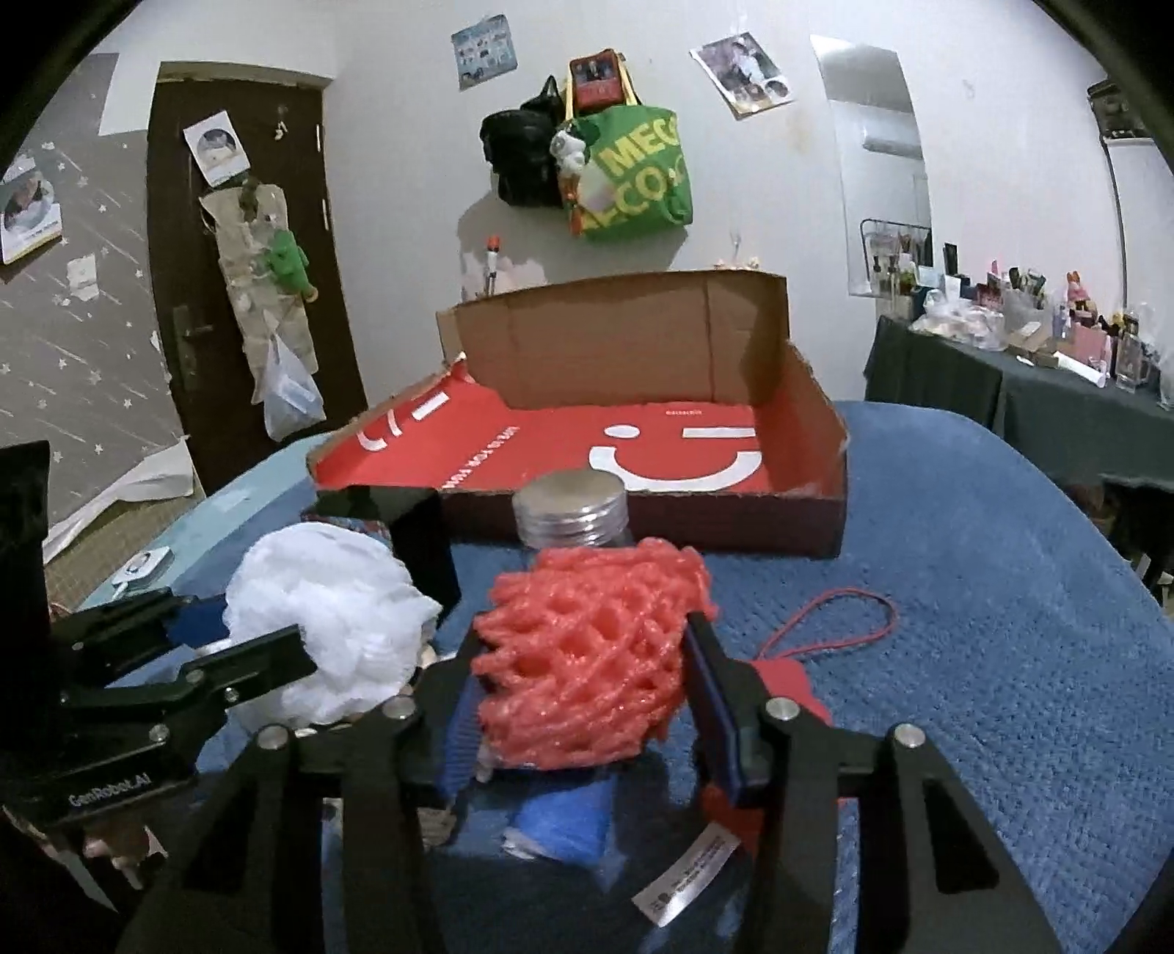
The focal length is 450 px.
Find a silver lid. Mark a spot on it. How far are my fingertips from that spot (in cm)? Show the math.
Where the fingertips would meet: at (591, 633), depth ≈ 12.9 cm
Silver lid: at (573, 507), depth ≈ 14.8 cm
Ahead = object depth − fingertip depth = 14.8 − 12.9 = 1.9 cm
Right of the fingertips ≈ -0.6 cm
Down from the fingertips ≈ -3.7 cm
Straight-line distance = √(ahead² + right² + down²) = √(1.9² + (-0.6)² + (-3.7)²) = 4.2 cm
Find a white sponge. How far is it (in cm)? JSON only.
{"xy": [331, 632], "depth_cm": 12.8}
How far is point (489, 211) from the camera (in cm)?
117.1
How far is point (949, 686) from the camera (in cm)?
13.0
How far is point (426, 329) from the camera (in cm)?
143.6
